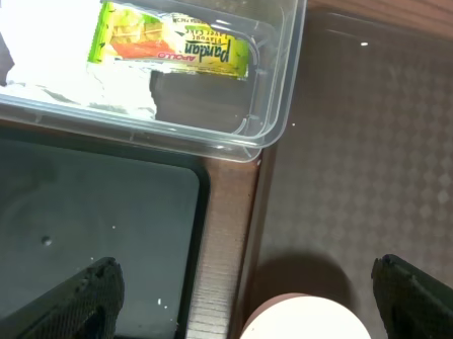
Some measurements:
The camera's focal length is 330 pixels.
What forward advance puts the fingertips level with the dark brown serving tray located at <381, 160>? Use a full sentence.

Depth-wise, along the approach, the dark brown serving tray located at <381, 160> lies in front of the fingers by 0.228 meters.

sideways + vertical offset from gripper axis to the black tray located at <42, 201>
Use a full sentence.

Move the gripper 0.182 meters to the left and 0.092 meters down.

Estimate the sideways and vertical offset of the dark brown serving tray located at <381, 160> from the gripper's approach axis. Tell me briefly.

Move 0.138 meters to the right and 0.077 meters down.

